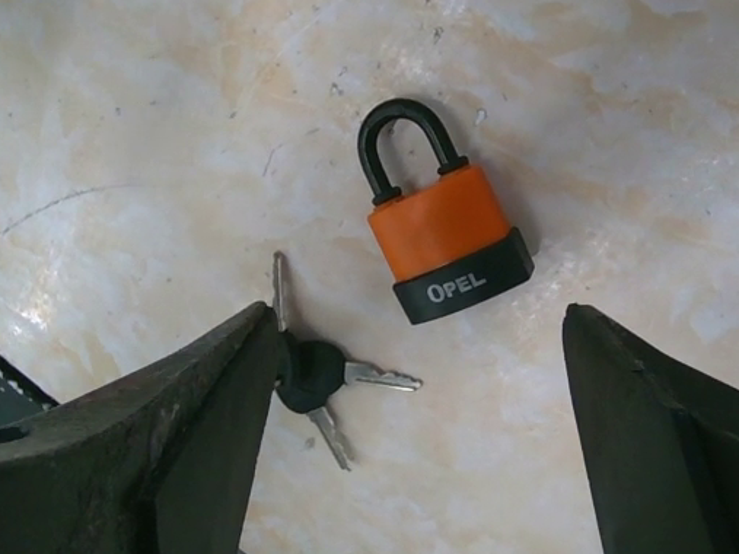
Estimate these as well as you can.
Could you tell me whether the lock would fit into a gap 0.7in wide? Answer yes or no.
No
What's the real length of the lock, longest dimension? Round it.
Around 3in
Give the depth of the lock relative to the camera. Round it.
Around 8in
